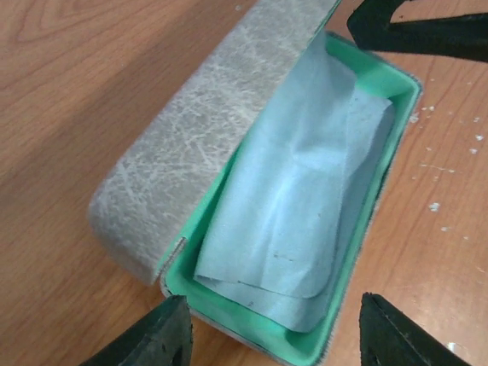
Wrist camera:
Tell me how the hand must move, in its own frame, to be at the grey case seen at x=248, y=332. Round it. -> left: 0 inches, down: 1 inch, forward: 1 inch
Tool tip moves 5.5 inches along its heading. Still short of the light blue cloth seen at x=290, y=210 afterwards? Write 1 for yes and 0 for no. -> 0
